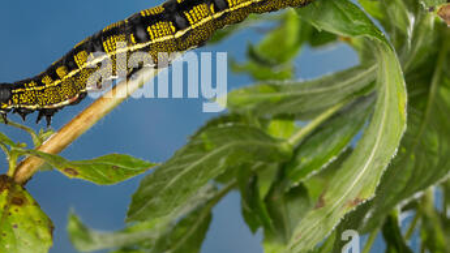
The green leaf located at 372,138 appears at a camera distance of 7.4 inches.
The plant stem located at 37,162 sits 7.0 inches from the camera.
